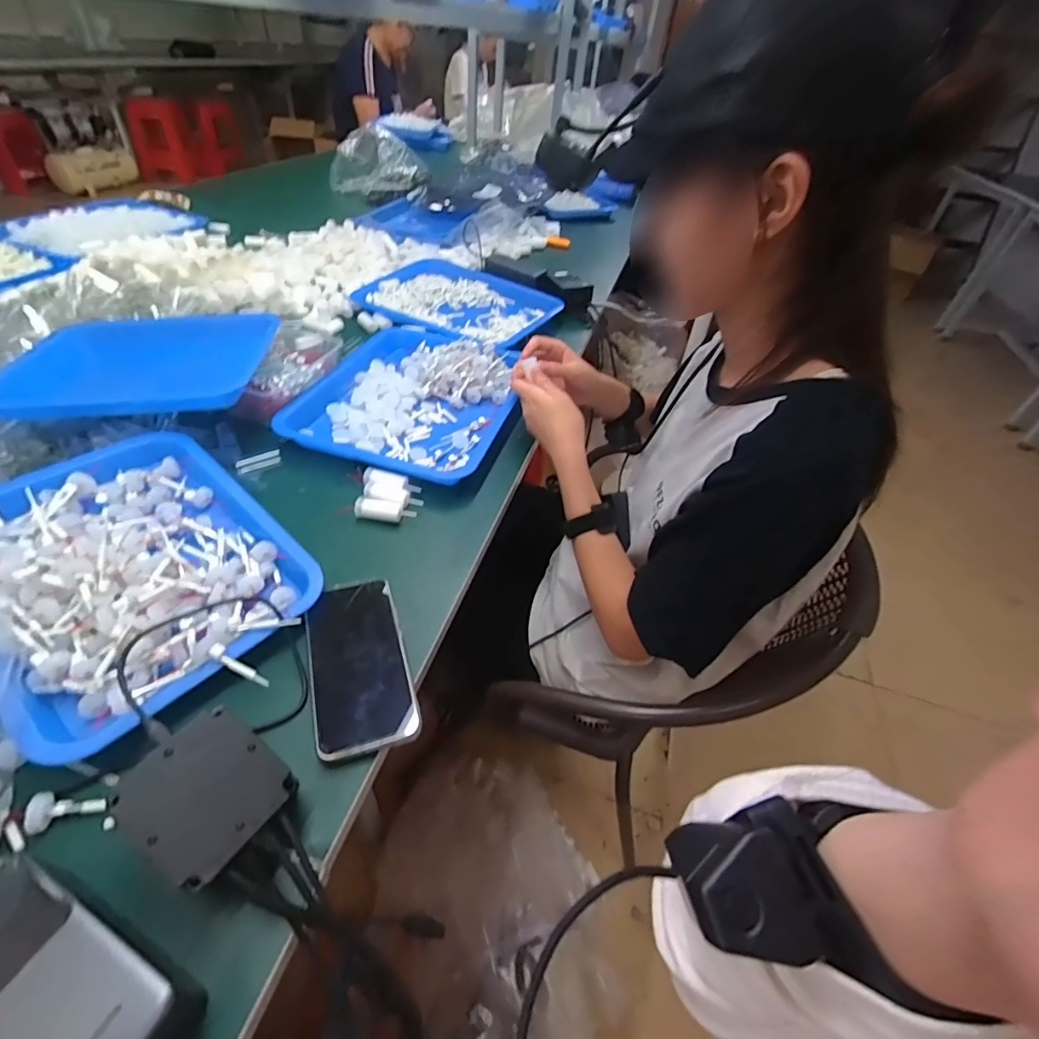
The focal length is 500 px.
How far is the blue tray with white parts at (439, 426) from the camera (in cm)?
70.8
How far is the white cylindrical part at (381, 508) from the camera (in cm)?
55.1
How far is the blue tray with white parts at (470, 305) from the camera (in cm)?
94.3
